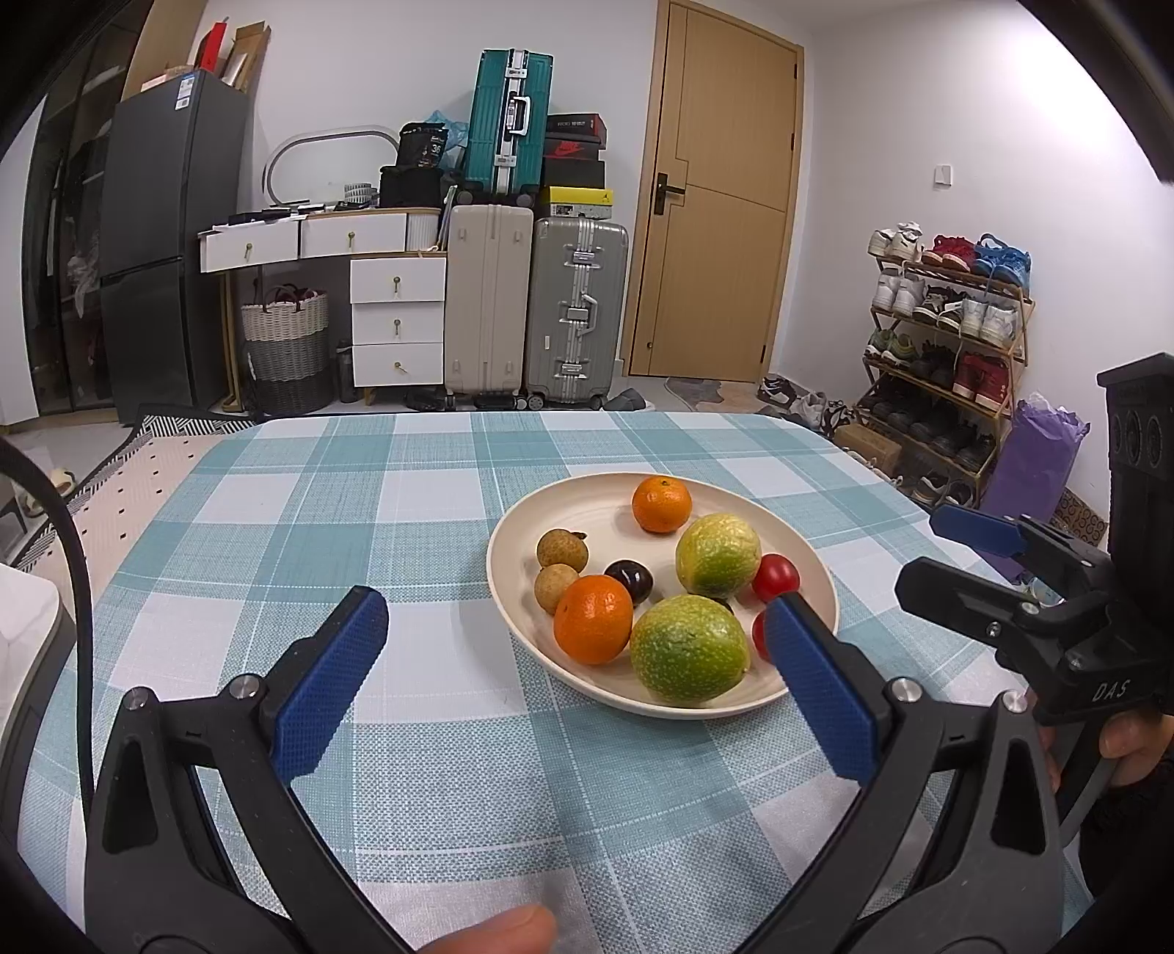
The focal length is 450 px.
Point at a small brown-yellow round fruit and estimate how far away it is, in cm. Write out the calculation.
Position in the image: (556, 577)
Edges: (539, 604), (566, 564)
Size in pixels = √((566 − 539)² + (604 − 564)²) = 48 px
Actual size ≈ 2.4 cm
Distance = focal length × actual size / size in pixels = 450 × 2.4 / 48 = 22.5 cm
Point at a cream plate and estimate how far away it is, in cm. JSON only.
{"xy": [593, 505], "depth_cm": 31.2}
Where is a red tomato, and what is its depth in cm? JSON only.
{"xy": [776, 577], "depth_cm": 23.3}
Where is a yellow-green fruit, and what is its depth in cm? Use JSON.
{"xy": [719, 551], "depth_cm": 22.2}
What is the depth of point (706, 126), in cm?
176.9
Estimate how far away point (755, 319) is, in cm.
235.2
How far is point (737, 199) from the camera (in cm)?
199.8
